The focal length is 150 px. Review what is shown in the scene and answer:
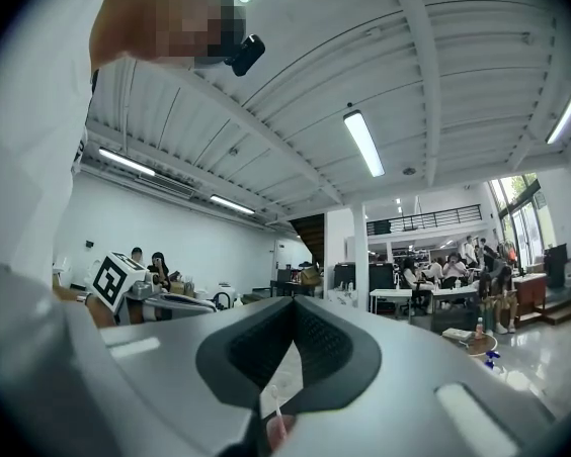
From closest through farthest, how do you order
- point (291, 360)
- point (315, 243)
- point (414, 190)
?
1. point (291, 360)
2. point (414, 190)
3. point (315, 243)

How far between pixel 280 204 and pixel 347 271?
8.093 feet

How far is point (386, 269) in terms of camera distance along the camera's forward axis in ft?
9.11

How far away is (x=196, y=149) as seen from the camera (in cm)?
219.7

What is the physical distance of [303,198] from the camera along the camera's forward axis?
12.442ft

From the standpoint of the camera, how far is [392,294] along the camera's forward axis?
2.18 metres

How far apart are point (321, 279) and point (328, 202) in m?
2.00

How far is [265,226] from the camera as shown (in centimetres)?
517.6

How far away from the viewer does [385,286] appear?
2.70 m

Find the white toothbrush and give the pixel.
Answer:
[277, 412]

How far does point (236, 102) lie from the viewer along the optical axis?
1.42 m

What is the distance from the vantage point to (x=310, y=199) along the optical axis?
3834 mm

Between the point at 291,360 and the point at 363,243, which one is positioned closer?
the point at 291,360

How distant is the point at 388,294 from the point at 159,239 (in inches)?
204.56

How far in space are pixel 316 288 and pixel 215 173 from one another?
11.088ft

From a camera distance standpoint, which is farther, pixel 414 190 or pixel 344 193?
pixel 344 193

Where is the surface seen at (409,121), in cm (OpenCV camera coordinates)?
(152.9, -133.4, 131.5)

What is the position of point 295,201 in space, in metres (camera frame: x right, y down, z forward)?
(0.252, -0.714, 4.009)

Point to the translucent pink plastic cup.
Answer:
[277, 432]
